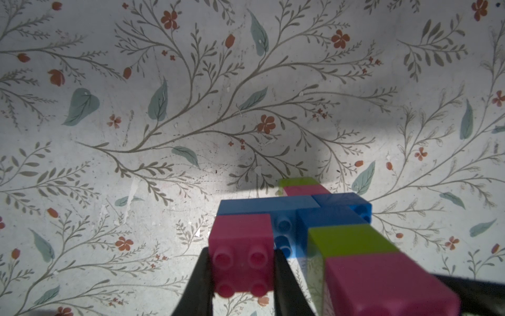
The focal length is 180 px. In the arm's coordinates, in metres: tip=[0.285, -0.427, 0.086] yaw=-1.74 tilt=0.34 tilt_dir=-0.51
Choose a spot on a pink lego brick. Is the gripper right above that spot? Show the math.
Pink lego brick: pixel (241, 237)
Spot straight below the gripper: (252, 258)
Gap right in the image ~ -0.007 m
Gap up in the image ~ 0.017 m
Image right, in the arm's axes = (cos(yaw), sin(yaw)) = (cos(-1.74), sin(-1.74)) = (-0.168, -0.986)
Image up, in the arm's axes = (-sin(yaw), cos(yaw)) = (0.986, -0.168)
Move = gap right * image right + gap up * image up = -0.007 * (-0.168, -0.986) + 0.017 * (0.986, -0.168) = (0.018, 0.004) m
Target = tip + move = (0.285, -0.427) + (0.018, 0.004) = (0.303, -0.423) m
Distance to move = sqrt(0.018**2 + 0.004**2) = 0.018 m
Lined up (within 0.02 m)? 0.018 < 0.02, so yes
